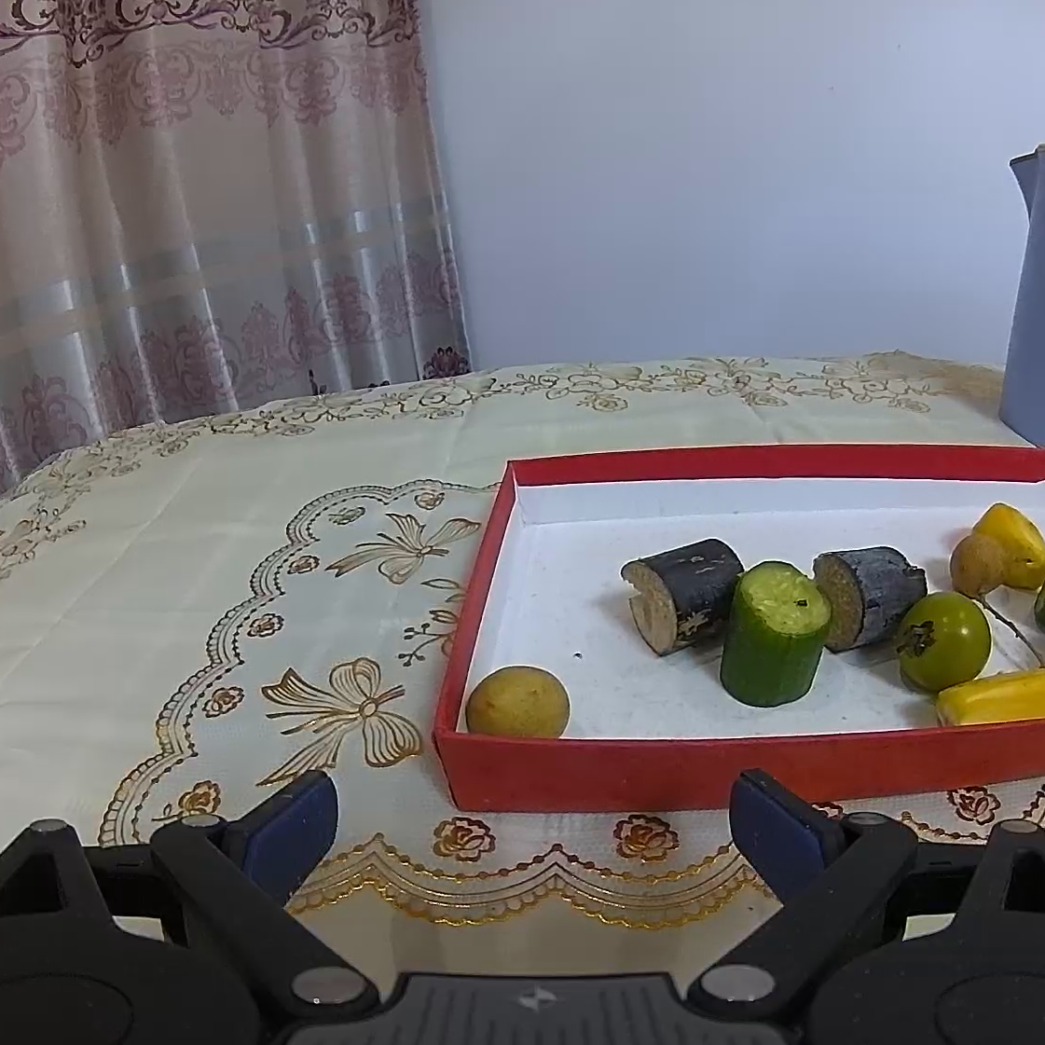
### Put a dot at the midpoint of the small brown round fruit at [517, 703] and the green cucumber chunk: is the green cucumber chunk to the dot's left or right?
Right.

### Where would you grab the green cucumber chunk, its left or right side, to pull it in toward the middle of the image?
Left.

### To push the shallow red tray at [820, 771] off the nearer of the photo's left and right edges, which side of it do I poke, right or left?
Left.

